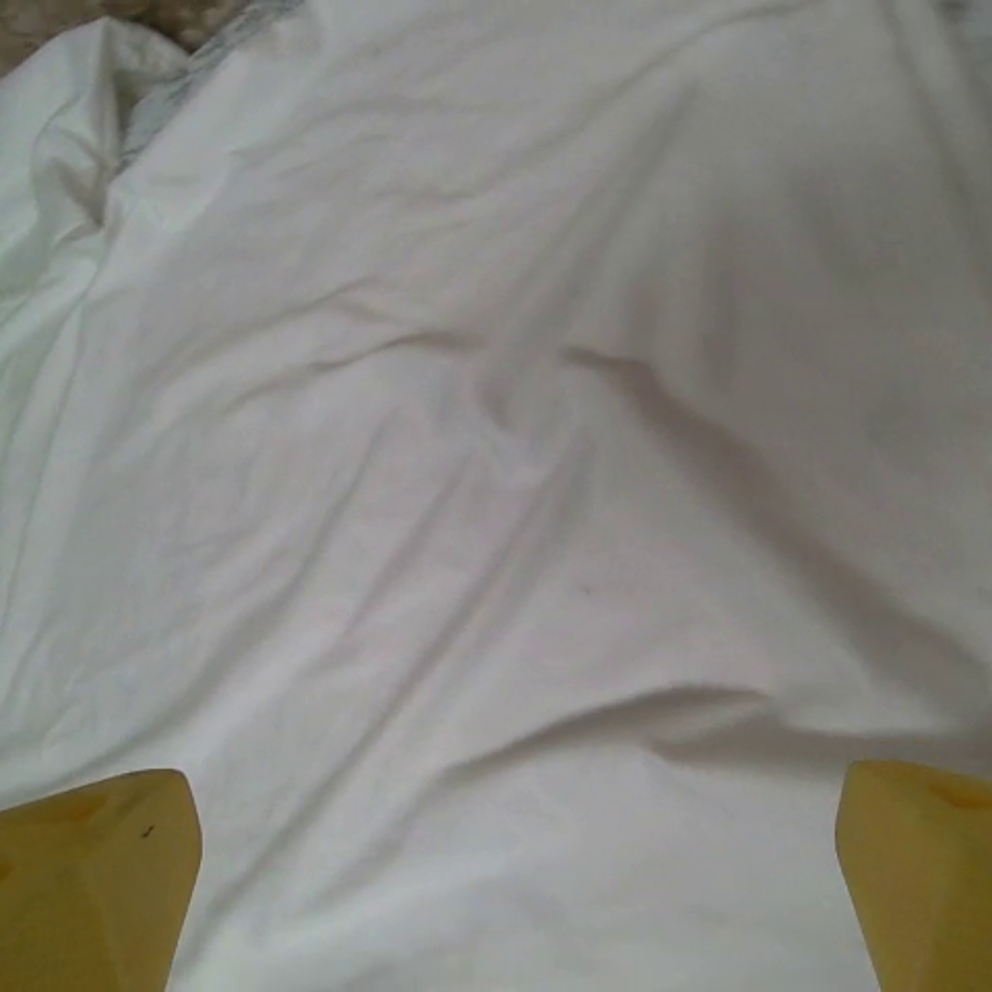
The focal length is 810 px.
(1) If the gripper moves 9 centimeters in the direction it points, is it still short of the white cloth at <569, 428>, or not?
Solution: yes
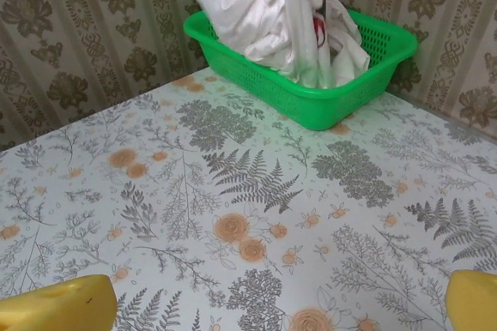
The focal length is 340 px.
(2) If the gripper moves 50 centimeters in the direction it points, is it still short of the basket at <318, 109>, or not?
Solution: no
